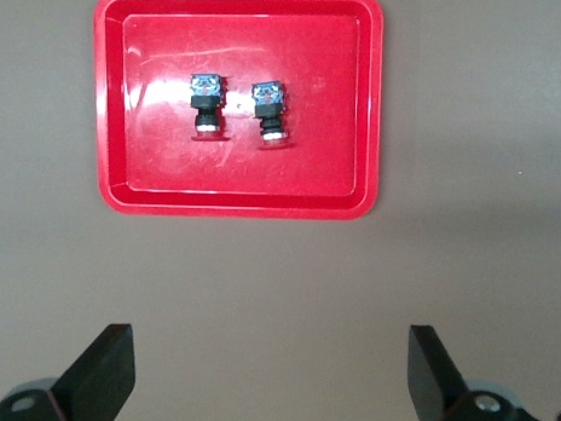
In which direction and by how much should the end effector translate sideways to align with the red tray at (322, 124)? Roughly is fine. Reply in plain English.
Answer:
The side-to-side move that centers the gripper on the red tray at (322, 124) is 0.03 m right.
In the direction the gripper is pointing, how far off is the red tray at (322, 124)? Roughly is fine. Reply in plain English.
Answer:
Depth-wise, along the approach, the red tray at (322, 124) lies in front of the fingers by 0.42 m.
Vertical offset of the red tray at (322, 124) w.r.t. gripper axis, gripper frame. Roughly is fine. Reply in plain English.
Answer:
In the end effector frame, the vertical misalignment between the approach axis and the red tray at (322, 124) is 0.09 m up.
